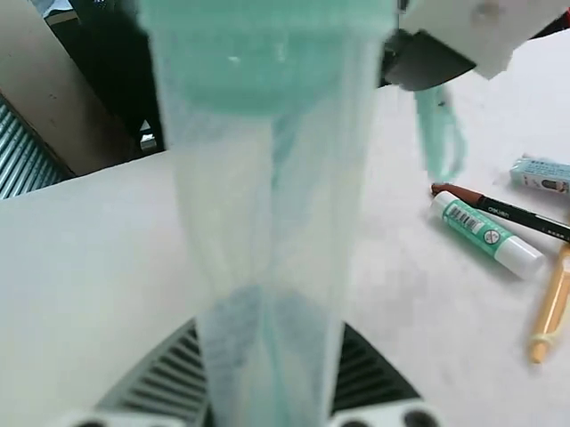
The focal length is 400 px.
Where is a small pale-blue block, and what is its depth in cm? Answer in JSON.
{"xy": [538, 173], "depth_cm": 28.0}
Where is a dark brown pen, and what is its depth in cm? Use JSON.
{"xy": [499, 209], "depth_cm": 26.8}
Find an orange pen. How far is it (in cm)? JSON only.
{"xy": [552, 308], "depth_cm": 21.8}
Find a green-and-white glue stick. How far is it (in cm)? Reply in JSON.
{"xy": [484, 233], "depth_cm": 25.2}
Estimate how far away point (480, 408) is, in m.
0.196
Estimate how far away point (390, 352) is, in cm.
22.0
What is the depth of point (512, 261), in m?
0.237
